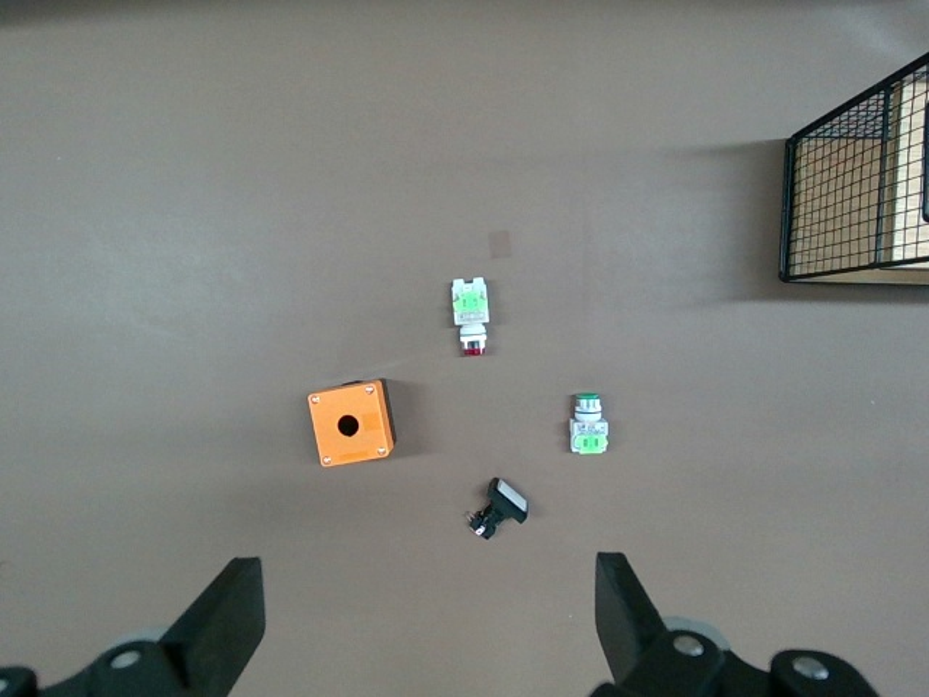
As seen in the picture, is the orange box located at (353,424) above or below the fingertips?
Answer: Above
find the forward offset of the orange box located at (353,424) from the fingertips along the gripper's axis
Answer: About 41.4 centimetres
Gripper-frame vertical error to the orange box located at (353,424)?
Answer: Down: 4.6 centimetres
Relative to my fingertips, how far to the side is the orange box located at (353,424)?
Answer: Left: 11.0 centimetres
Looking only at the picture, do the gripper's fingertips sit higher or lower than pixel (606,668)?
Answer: Higher
